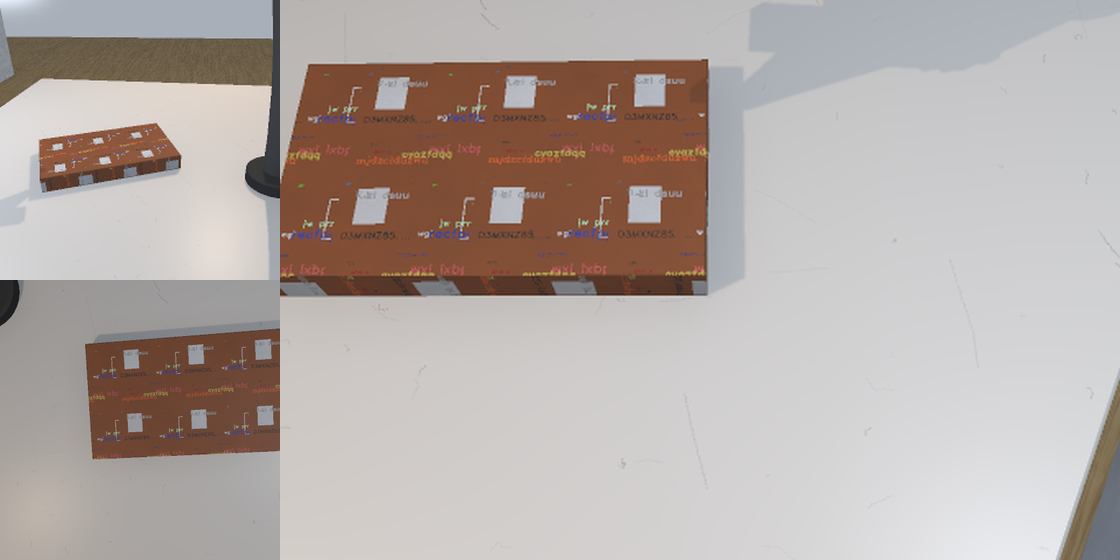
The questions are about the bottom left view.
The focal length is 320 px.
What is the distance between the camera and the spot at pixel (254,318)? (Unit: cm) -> 37.8 cm.
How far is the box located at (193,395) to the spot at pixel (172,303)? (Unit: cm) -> 11.2 cm.
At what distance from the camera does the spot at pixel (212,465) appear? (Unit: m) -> 0.386 m.
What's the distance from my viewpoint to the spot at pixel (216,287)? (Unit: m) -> 0.377 m.
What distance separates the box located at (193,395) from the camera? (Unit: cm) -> 35.7 cm.
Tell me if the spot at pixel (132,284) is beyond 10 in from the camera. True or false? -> True.
